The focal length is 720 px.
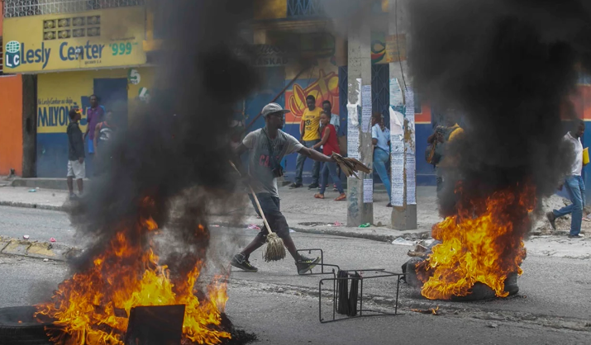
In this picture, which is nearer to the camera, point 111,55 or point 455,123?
point 455,123

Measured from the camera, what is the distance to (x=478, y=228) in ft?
20.4

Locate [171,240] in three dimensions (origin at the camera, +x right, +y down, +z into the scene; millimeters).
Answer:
(-859, 472, 4954)

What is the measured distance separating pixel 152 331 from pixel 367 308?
215 centimetres

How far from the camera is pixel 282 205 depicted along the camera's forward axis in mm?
13715

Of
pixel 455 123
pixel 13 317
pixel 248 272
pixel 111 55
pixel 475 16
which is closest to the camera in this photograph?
pixel 13 317

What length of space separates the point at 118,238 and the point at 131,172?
0.45 meters

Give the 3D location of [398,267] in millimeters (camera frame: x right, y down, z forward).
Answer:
(1122, 1036, 7777)

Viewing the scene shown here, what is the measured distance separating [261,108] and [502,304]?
295cm

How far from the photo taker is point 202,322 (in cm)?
470

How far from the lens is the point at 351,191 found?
36.4ft

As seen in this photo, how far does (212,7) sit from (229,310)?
7.86 ft

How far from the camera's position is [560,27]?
562cm

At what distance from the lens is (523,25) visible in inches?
229

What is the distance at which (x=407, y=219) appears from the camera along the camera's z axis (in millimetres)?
10664

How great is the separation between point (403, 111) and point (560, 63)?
4.60m

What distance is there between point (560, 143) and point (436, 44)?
63.9 inches

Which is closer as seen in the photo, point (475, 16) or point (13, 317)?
point (13, 317)

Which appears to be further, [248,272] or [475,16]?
[248,272]

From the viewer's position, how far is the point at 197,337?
4632mm

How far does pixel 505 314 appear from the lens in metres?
5.66

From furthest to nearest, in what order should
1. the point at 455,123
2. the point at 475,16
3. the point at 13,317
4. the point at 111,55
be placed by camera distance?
the point at 111,55 > the point at 455,123 > the point at 475,16 > the point at 13,317

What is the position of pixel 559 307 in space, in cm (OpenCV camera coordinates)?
(218, 112, 594)
